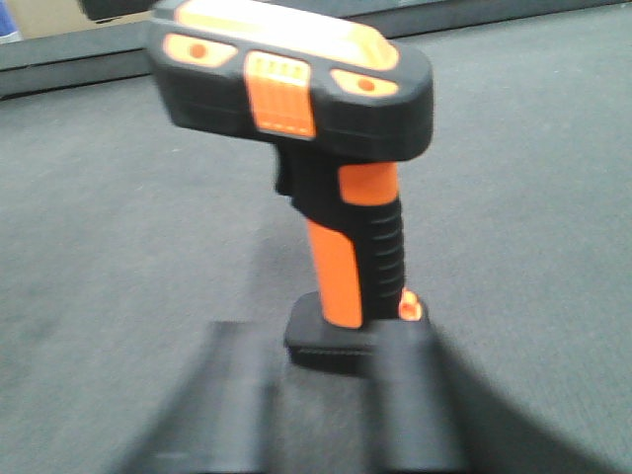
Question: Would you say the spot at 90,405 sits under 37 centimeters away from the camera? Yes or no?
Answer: Yes

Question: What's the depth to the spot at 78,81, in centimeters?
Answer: 79.5 centimeters

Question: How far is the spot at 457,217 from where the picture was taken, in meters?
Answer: 0.357 meters

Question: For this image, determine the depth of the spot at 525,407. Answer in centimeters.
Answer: 23.2 centimeters

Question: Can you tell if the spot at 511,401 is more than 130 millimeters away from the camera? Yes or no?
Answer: Yes

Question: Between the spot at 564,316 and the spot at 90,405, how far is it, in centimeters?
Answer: 26.4 centimeters

